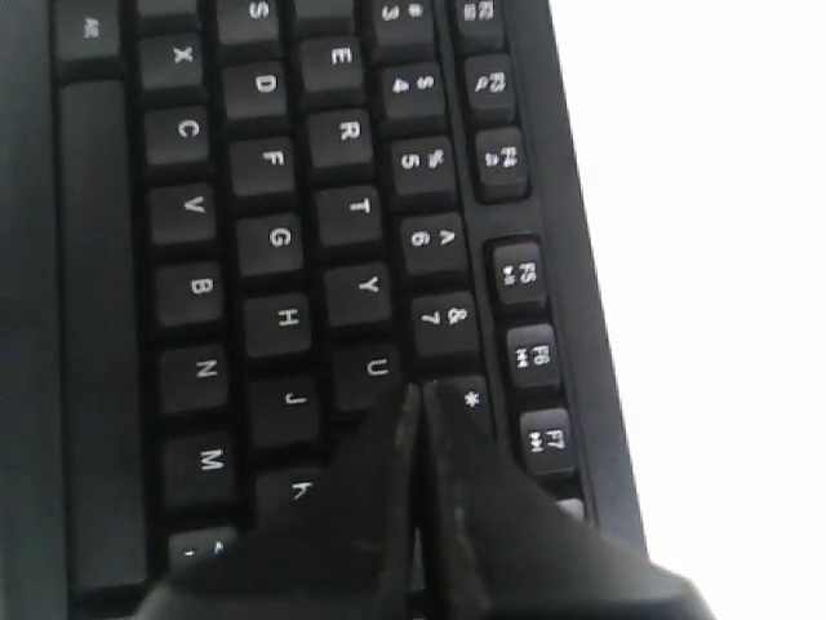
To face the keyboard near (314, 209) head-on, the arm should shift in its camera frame up.
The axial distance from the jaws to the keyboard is five centimetres.
